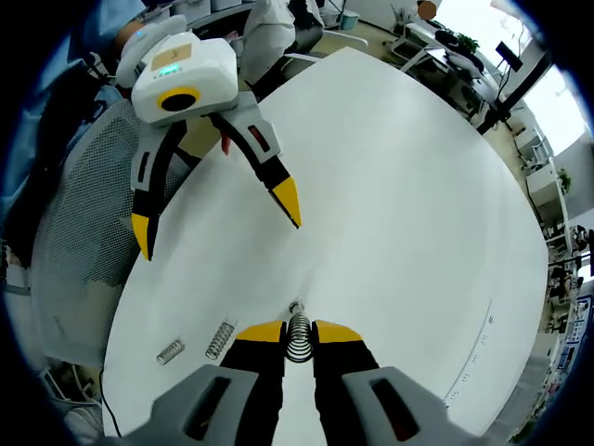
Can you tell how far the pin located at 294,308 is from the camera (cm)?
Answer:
20.1
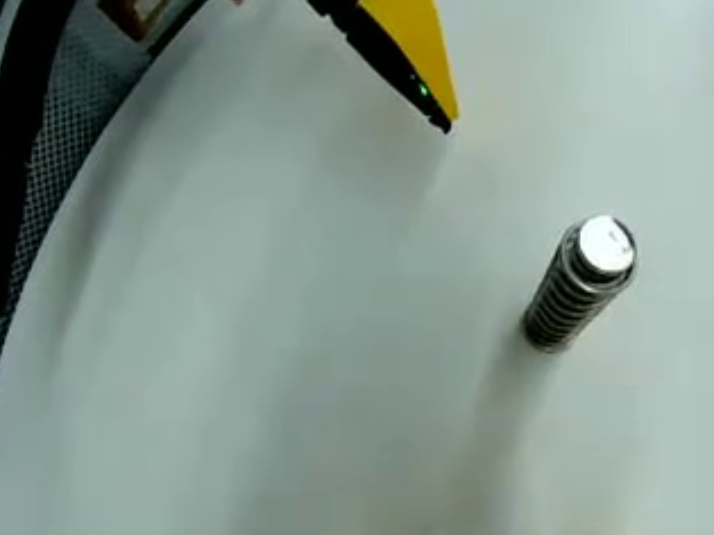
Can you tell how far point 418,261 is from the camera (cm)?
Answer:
14.7
